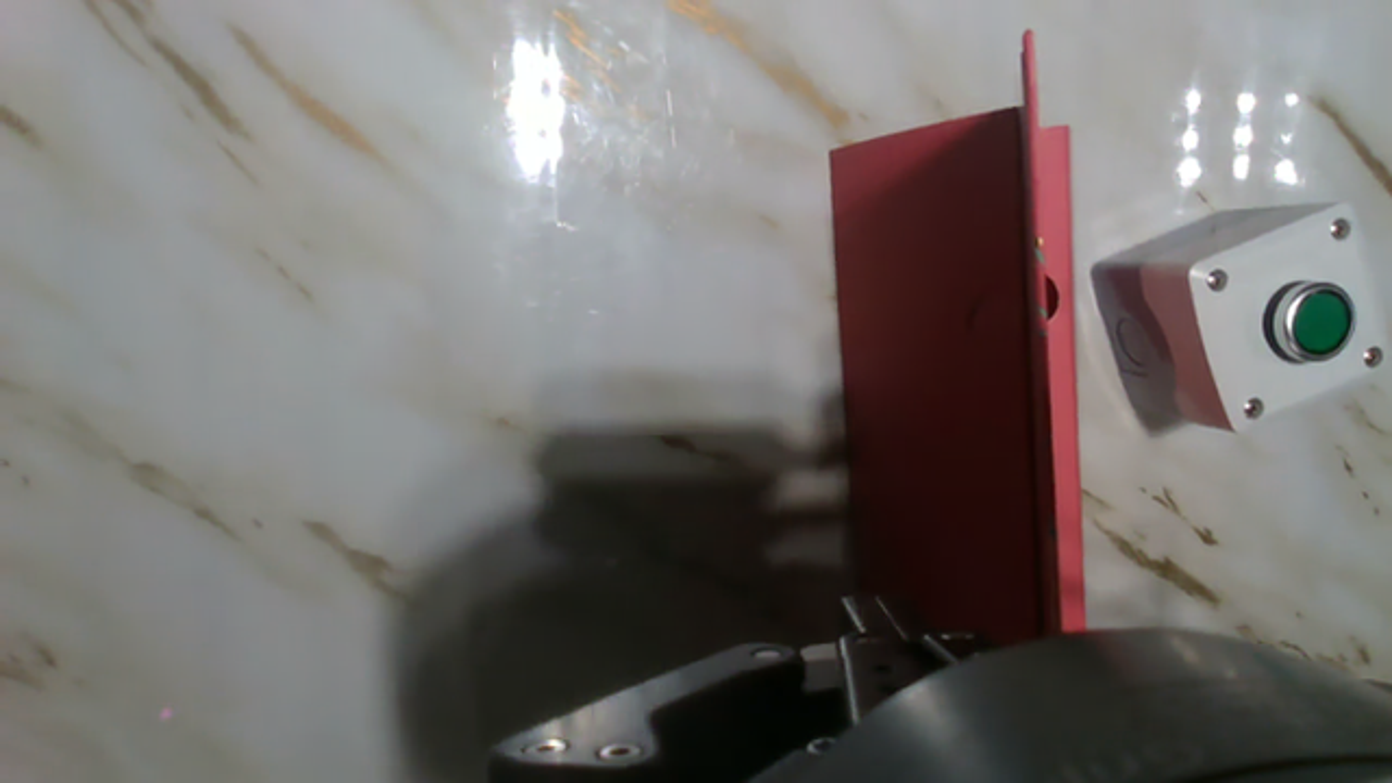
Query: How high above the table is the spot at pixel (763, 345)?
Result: 0 mm
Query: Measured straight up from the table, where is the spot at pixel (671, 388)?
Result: 0 mm
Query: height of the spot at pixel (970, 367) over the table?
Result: 76 mm
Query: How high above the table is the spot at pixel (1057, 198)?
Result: 28 mm
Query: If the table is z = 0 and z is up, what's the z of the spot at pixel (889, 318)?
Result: 32 mm
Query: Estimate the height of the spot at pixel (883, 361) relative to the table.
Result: 27 mm
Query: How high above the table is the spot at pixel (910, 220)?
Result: 51 mm
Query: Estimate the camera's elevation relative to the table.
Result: 413 mm
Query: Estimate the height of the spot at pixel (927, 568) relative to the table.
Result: 49 mm
